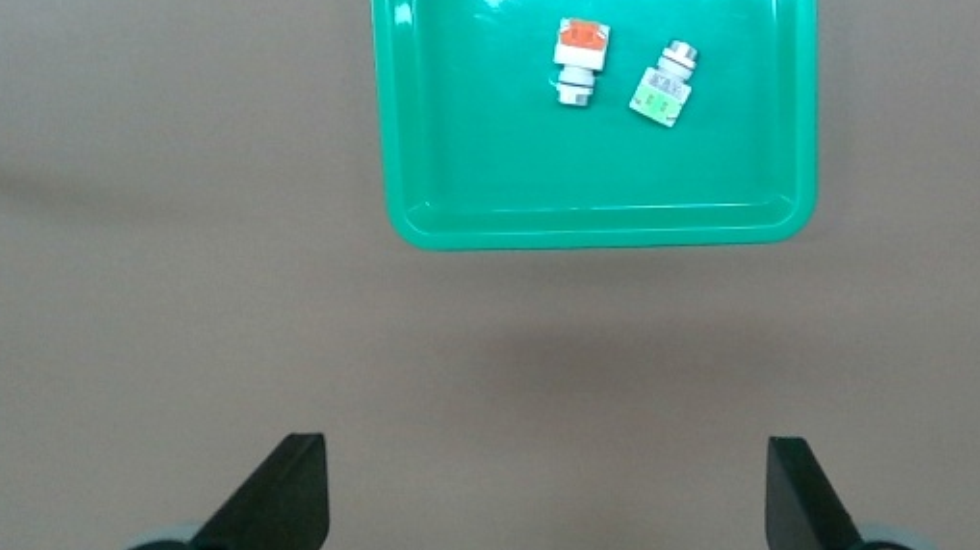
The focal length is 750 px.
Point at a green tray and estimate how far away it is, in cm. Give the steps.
Pixel: (476, 164)
Edge pixels: (375, 78), (818, 63)
Apparent span = √((818 − 375)² + (78 − 63)²) = 443 px
Real span ≈ 33.2 cm
Distance = focal length × real span ÷ apparent span = 750 × 33.2 ÷ 443 = 56.2 cm
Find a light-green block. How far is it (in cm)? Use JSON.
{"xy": [659, 87], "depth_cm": 55.7}
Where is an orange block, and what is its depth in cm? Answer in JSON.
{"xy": [580, 60], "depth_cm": 55.4}
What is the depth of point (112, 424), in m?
0.646
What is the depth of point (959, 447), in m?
0.608
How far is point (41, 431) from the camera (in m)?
0.651
